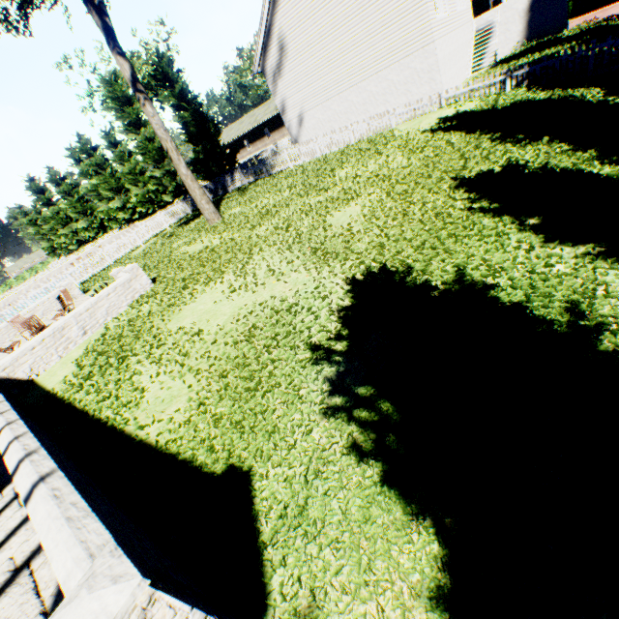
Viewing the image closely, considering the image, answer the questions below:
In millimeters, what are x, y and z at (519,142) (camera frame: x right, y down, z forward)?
(6064, -4809, 8922)

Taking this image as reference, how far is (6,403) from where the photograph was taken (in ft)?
18.3

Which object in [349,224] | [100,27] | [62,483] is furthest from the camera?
[100,27]

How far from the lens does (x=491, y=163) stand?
8484 millimetres

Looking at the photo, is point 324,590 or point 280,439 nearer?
point 324,590

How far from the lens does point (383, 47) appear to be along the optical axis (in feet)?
53.2

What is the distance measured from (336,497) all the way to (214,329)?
461cm

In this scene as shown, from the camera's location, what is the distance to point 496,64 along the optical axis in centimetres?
1856

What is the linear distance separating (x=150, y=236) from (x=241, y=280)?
65.9 feet

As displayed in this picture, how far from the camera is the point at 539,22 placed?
1958 cm

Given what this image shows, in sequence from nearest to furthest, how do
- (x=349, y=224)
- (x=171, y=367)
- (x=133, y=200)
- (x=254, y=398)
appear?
(x=254, y=398), (x=171, y=367), (x=349, y=224), (x=133, y=200)

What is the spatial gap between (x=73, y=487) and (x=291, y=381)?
2745 mm

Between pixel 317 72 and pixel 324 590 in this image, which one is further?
pixel 317 72

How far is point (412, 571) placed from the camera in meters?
2.61

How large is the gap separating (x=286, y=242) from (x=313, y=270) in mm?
2336

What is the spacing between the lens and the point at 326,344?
206 inches

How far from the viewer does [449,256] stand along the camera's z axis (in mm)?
5863

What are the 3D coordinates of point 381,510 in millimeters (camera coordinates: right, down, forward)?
(710, 1977, 3049)

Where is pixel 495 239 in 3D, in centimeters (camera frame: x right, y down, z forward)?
(353, -133, 587)

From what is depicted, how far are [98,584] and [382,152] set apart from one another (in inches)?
571

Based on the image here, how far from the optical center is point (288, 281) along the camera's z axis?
24.1ft

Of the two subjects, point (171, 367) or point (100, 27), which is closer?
point (171, 367)

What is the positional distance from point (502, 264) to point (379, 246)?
2.57 meters
